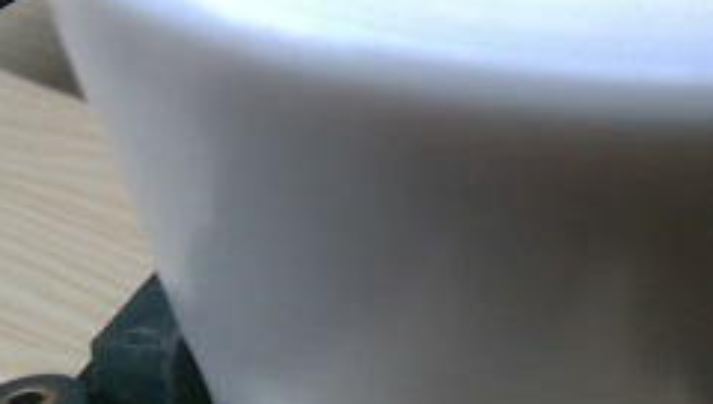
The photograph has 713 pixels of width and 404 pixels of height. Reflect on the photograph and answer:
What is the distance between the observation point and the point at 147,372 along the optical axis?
2.86 inches

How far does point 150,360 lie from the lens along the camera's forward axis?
73mm

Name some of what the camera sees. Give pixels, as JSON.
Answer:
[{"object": "cup", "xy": [500, 245]}]

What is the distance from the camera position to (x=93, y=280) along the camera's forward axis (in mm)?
242

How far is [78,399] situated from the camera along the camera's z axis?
67mm

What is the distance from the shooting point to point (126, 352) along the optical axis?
2.87 inches

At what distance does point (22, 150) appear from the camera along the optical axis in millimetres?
296

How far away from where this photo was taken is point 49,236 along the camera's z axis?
0.26 m
